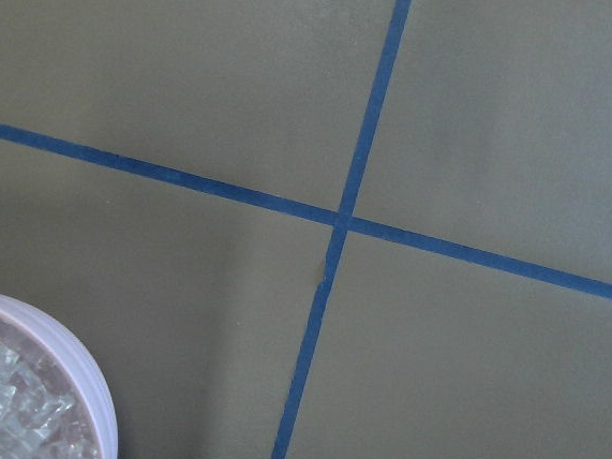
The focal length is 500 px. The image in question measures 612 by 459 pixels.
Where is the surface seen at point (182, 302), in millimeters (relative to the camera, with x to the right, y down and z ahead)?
(-85, 51, 343)

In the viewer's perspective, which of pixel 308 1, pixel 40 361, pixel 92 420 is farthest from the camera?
pixel 308 1

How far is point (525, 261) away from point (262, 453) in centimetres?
22.8

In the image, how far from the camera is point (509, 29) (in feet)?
1.111

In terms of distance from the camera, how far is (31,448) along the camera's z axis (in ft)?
0.927

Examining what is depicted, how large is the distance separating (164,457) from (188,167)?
8.00 inches

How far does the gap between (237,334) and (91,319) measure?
0.101m

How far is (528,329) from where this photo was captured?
35.0 centimetres

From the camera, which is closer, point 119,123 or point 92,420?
point 92,420

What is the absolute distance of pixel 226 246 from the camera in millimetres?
342

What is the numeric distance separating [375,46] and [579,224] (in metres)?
0.187

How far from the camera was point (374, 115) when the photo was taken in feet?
1.114

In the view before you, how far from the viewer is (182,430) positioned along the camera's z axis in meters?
0.347

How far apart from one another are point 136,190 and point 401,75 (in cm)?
19.8

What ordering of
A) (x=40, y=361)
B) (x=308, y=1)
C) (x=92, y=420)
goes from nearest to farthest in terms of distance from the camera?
1. (x=92, y=420)
2. (x=40, y=361)
3. (x=308, y=1)

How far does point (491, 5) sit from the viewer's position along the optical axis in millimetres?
338

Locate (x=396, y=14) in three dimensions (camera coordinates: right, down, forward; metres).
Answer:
(0.061, -0.146, 0.337)

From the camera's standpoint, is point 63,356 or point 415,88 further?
point 415,88

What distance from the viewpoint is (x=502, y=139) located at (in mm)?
342

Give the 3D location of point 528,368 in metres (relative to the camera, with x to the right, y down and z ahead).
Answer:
(0.156, 0.097, 0.351)

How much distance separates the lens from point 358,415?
350mm

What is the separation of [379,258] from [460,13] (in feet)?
0.578

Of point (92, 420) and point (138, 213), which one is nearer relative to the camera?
point (92, 420)
